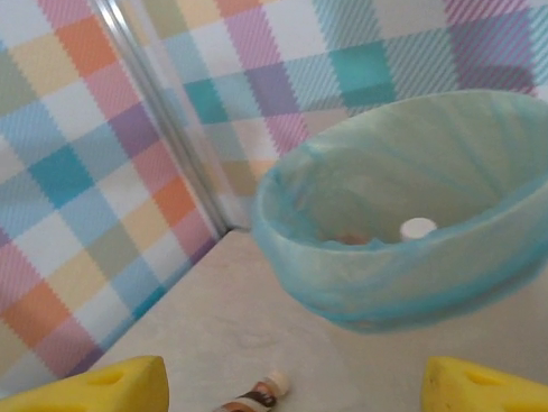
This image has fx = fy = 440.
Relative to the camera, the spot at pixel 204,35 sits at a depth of 761 millimeters.
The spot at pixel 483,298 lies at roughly 288 millimeters from the camera.
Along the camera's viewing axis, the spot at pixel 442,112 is 458 millimeters out.
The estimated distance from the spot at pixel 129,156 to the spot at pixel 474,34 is 663 millimeters.
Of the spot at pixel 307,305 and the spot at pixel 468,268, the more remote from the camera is the spot at pixel 307,305.
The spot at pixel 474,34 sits 506 millimeters from the camera.
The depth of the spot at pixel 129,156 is 899 millimeters.
